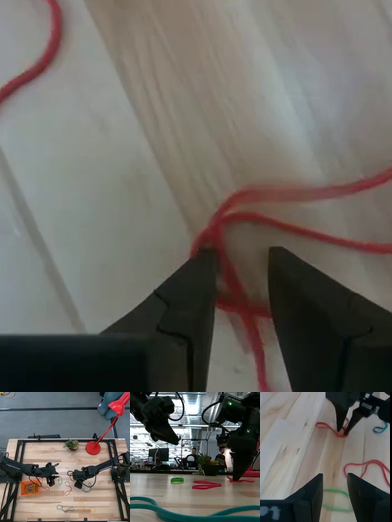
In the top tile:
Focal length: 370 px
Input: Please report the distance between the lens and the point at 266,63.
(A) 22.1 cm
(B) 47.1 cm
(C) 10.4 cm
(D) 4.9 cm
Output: (C)
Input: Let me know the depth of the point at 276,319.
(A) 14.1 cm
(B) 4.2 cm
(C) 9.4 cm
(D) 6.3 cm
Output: (C)
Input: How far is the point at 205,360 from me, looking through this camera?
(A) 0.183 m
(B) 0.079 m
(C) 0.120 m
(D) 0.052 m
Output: (B)
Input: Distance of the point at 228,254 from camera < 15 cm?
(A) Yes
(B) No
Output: (A)
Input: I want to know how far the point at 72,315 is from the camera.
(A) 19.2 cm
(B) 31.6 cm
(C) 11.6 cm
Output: (C)
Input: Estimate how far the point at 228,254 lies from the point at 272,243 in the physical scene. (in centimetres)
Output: 1.3 cm
